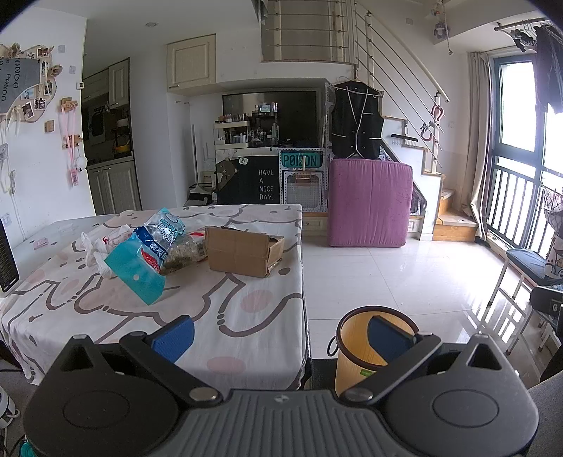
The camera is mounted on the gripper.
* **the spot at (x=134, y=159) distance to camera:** 2.19 m.
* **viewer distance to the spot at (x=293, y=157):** 2.14 m.
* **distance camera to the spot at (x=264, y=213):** 0.83 m.
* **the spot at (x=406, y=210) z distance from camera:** 2.09 m.
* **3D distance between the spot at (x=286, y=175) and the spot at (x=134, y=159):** 1.52 m.
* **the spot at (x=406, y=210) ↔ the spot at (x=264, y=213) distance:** 1.73 m.
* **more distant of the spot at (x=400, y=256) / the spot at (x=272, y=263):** The spot at (x=400, y=256).
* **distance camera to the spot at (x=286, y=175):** 2.22 m.
